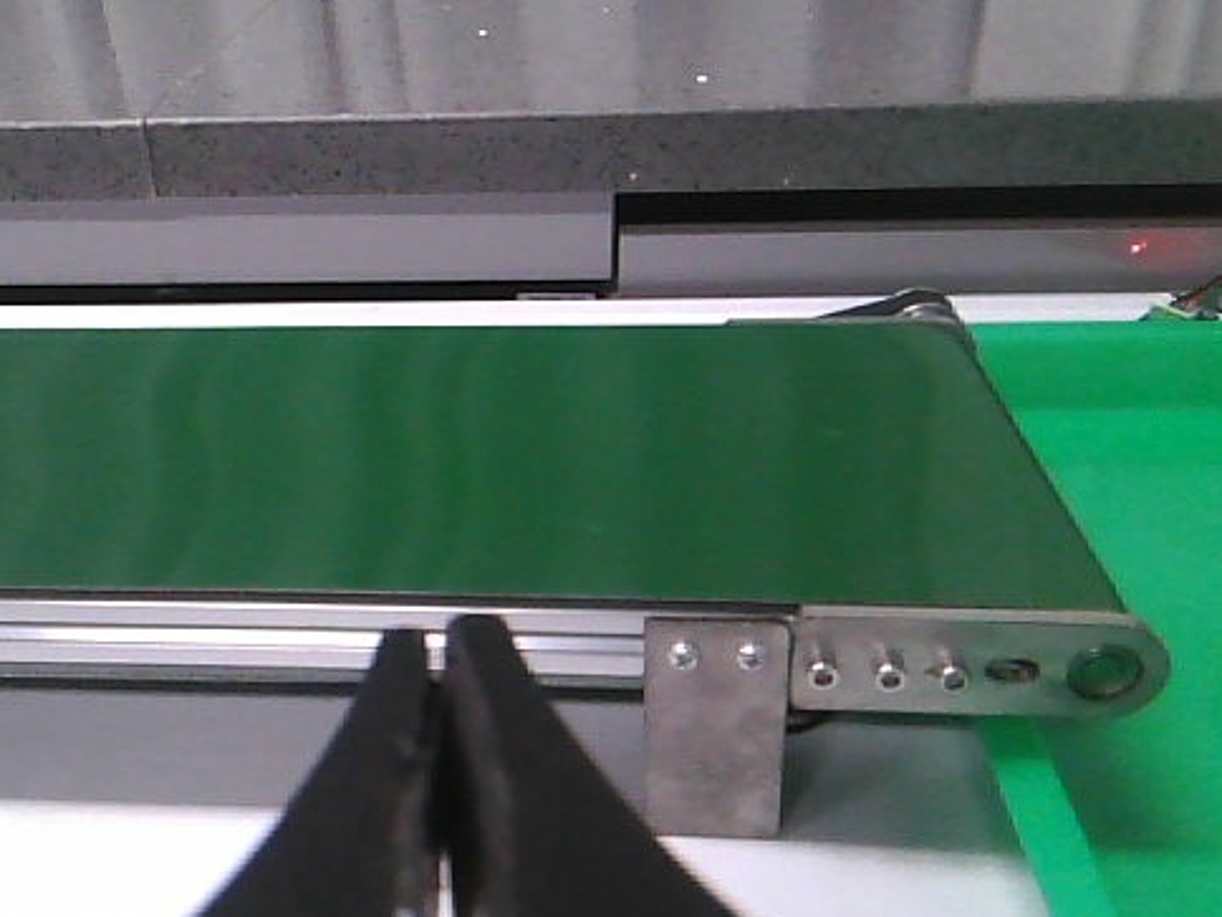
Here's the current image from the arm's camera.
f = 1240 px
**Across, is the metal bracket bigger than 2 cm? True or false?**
True.

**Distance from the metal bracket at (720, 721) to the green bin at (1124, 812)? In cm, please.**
~10.7 cm.

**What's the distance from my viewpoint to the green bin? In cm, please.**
~31.4 cm.

